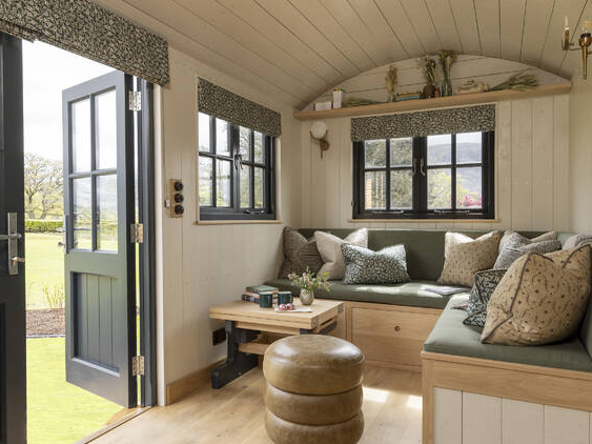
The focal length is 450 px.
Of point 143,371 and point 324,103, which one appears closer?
point 143,371

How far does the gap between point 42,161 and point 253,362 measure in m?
3.56

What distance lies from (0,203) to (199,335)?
4.92 ft

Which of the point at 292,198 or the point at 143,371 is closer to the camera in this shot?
the point at 143,371

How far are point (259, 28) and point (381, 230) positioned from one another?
200cm

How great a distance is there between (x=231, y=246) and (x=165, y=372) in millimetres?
1034

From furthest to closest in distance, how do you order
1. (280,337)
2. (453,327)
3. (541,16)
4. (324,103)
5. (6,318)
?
(324,103) → (280,337) → (541,16) → (453,327) → (6,318)

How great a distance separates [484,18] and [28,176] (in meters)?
4.86

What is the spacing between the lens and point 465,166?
3973 mm

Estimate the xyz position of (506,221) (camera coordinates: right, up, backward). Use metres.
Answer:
(1.74, 0.00, -3.82)

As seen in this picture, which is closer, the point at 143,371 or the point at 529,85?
the point at 143,371

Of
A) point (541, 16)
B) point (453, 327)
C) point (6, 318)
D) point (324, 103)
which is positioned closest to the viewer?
point (6, 318)

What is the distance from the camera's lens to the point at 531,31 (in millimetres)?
3185

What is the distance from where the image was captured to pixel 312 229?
4.33 m

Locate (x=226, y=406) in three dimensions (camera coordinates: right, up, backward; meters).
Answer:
(-0.41, -1.08, -2.62)

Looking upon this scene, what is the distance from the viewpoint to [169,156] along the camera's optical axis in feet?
8.77

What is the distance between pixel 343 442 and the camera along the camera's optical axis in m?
1.98

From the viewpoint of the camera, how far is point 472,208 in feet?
13.0

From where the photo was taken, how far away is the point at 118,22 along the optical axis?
2240mm

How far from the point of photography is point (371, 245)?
13.2ft

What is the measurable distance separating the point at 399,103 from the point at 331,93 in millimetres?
748

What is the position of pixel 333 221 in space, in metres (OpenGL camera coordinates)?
(0.36, 0.00, -4.39)

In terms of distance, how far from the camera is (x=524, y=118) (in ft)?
12.3
